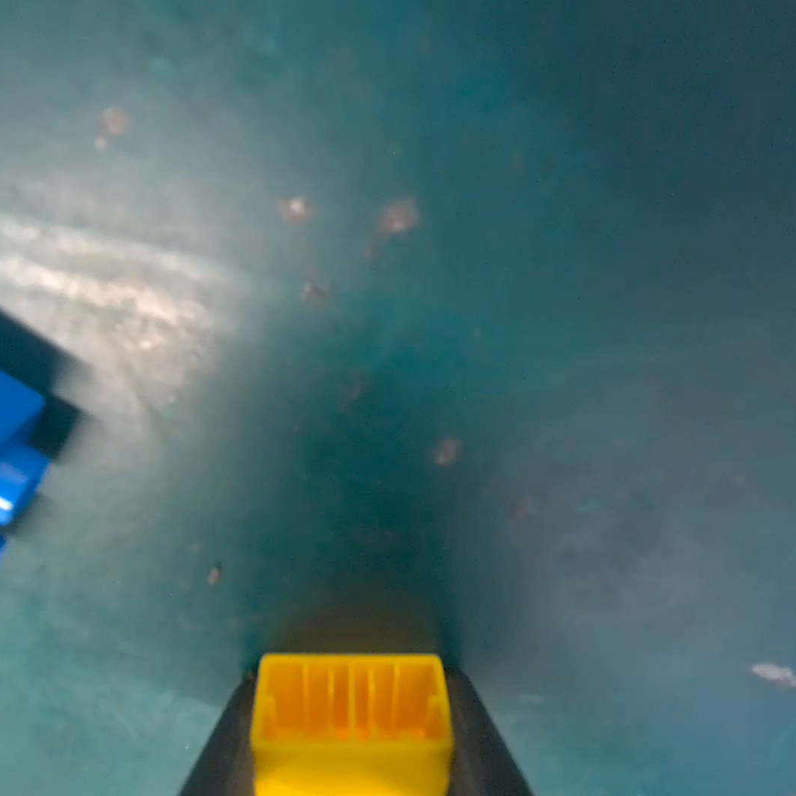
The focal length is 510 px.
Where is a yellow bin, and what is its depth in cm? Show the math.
Position in the image: (353, 714)
Opposite edges: (251, 737), (451, 737)
Span in the image = 451 - 251 = 200 px
Physical span ~ 3.1 cm
Distance from the camera = focal length * physical span / span in the image = 510 * 3.1 / 200 = 7.9 cm
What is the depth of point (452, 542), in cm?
8.2
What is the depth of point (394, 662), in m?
0.086
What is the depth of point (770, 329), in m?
0.068
